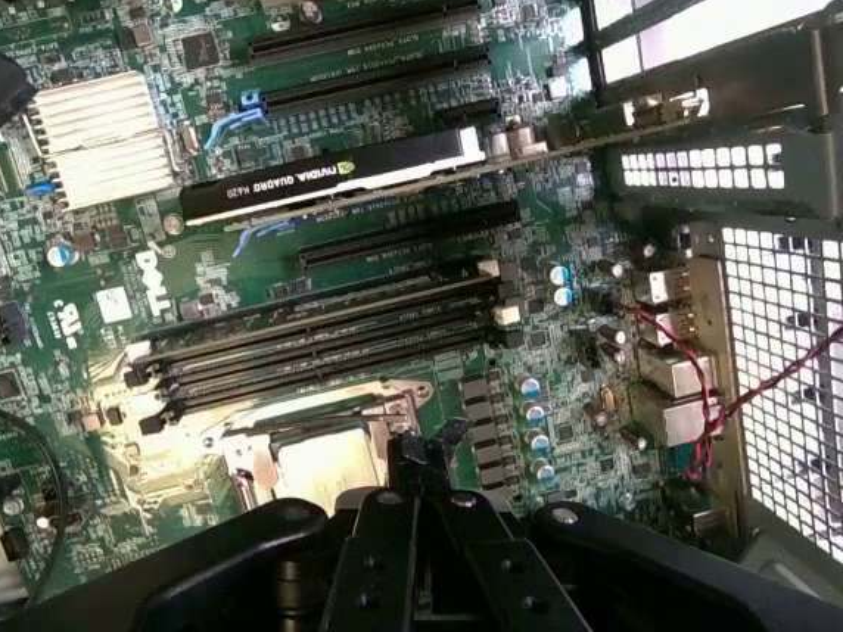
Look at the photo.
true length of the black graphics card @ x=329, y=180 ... 8.8 centimetres
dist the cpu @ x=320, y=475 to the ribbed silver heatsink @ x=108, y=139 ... 15.8 centimetres
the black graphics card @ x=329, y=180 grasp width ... 1.1 centimetres
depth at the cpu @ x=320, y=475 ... 24.5 centimetres
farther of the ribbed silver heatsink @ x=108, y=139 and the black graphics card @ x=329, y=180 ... the ribbed silver heatsink
